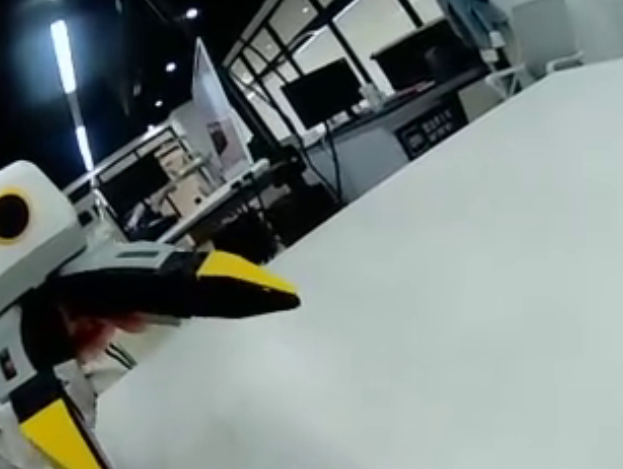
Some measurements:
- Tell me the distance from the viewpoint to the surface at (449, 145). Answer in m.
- 0.69 metres.
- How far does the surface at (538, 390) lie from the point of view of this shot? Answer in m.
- 0.16 metres.
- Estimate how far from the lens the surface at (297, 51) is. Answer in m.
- 4.35 metres.
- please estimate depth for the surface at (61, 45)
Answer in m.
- 2.49 metres.
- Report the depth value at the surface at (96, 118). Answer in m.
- 4.14 metres.
